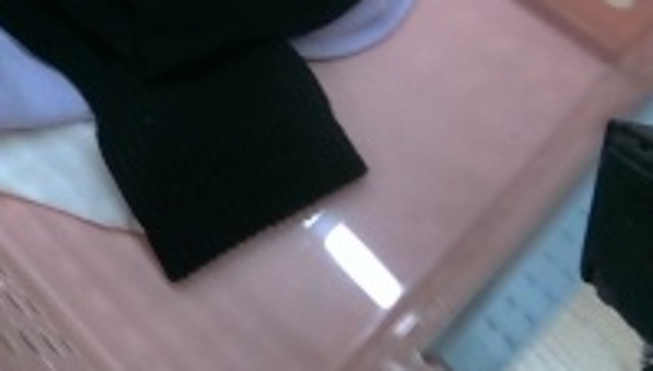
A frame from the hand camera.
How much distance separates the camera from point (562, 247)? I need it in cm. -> Approximately 15 cm.
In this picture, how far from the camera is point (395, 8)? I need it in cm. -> Approximately 25 cm.
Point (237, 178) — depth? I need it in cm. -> Approximately 22 cm.
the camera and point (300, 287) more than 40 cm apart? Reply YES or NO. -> NO.
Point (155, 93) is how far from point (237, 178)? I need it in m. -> Approximately 0.04 m.
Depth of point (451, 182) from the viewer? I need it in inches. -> Approximately 9 in.
